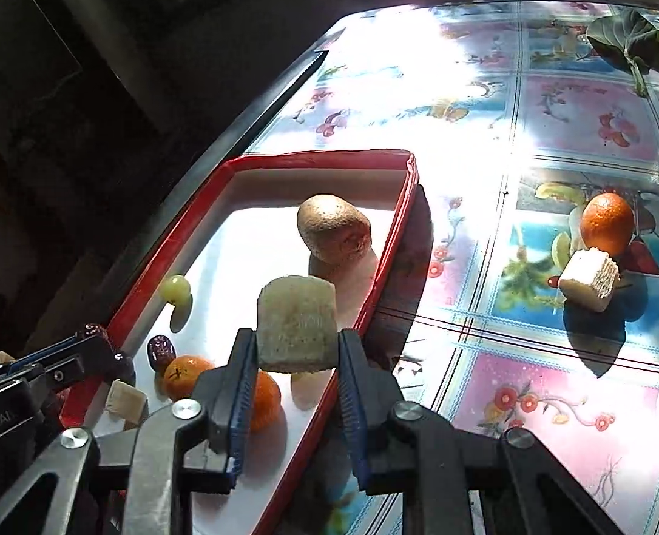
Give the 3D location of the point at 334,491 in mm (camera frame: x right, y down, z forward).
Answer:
(5, 117, 170)

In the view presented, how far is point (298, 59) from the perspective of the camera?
1.844 ft

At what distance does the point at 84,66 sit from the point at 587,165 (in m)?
1.965

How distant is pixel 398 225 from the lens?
0.740 ft

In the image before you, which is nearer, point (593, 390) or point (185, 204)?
point (593, 390)

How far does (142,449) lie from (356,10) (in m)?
1.510

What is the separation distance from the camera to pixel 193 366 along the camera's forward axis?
213 millimetres

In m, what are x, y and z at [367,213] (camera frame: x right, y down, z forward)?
(0.029, -0.041, 0.281)

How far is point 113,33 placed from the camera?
1.349 m

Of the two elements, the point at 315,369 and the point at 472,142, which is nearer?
the point at 315,369

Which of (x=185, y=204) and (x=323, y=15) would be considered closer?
(x=185, y=204)

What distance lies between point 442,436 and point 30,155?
1944 millimetres

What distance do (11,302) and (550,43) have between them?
88.45 inches

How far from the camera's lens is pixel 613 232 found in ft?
0.534

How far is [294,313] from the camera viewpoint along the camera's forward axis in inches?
4.51

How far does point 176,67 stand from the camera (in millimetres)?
1664

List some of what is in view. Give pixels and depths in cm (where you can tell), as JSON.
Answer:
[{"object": "flowered tablecloth", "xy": [602, 393]}, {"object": "cloth", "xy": [571, 383], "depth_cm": 15.6}]

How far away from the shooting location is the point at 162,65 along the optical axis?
1650 mm
